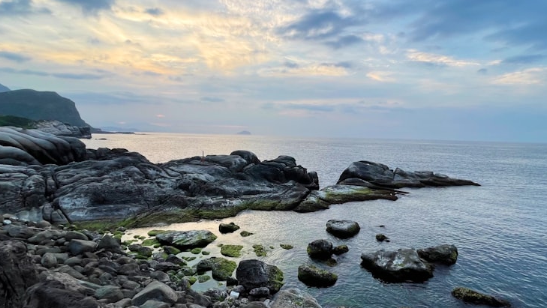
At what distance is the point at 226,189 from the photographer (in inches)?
1823

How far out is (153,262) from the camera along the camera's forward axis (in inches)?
884

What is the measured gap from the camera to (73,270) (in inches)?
639

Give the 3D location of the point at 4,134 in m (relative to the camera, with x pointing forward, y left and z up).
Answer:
(43.05, 35.12, 2.34)

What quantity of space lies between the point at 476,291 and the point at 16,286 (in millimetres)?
24736

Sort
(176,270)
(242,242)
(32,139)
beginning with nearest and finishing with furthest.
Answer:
(176,270) < (242,242) < (32,139)

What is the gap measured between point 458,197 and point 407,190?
8.78m

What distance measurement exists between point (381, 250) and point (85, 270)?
20743 mm

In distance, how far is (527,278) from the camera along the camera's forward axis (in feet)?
74.4

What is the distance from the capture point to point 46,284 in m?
9.17

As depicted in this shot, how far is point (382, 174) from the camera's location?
6622 centimetres

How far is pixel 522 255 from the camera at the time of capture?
89.7 ft

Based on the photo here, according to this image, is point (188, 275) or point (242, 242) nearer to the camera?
point (188, 275)

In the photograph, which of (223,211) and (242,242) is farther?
(223,211)

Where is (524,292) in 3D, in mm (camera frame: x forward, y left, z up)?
(20504, -16958, -9438)

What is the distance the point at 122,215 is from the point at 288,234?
1802cm

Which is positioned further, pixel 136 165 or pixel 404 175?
pixel 404 175

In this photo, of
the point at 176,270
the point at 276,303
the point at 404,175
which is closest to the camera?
the point at 276,303

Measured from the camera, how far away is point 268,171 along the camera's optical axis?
182 feet

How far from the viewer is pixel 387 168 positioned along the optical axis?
234 ft

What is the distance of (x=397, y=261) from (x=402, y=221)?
16.7m

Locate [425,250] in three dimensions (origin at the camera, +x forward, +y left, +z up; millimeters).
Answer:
(26363, -13018, -8342)

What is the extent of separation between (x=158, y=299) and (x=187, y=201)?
27.6 metres
